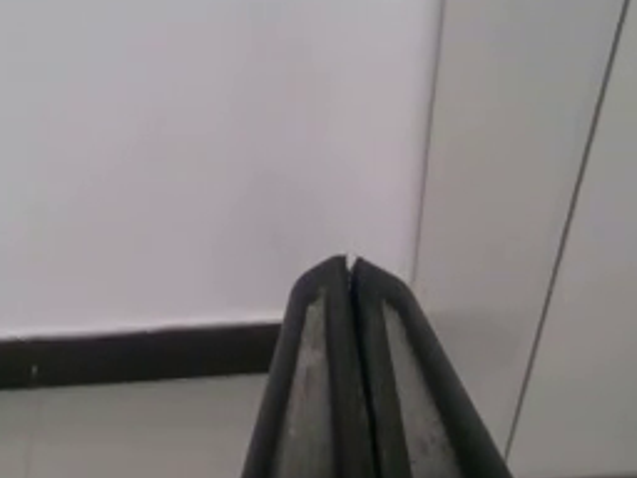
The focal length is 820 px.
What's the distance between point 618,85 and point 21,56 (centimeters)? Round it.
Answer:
39 cm
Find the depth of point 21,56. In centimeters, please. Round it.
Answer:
55 cm
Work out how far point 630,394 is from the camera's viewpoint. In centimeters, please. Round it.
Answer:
49 cm
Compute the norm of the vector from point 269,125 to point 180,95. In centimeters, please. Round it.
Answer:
7 cm
